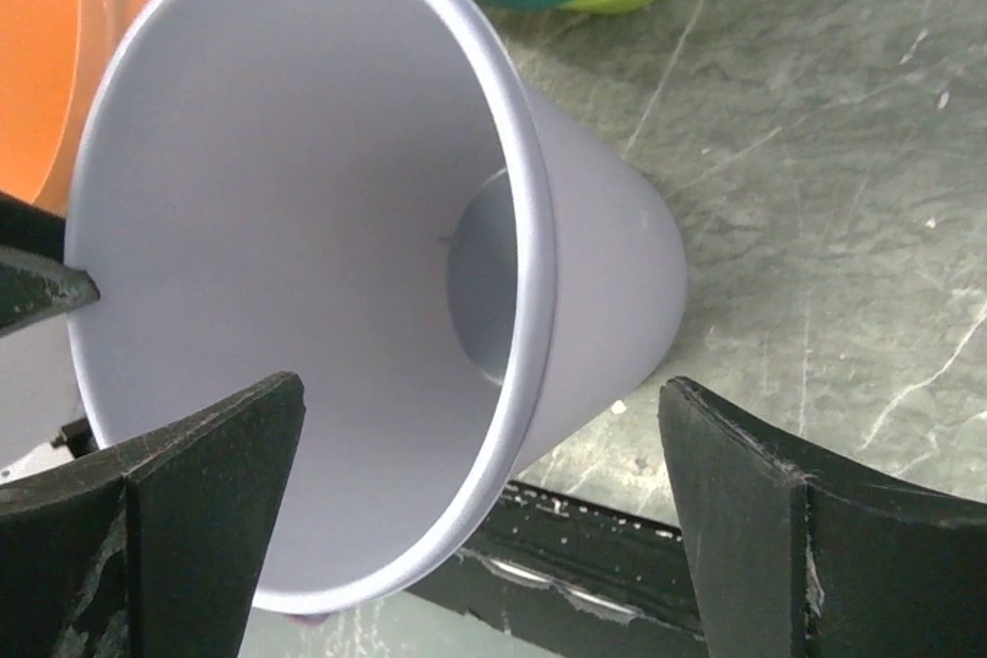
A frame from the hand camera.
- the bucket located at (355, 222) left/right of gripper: left
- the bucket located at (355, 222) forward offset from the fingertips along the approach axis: 20.9 centimeters
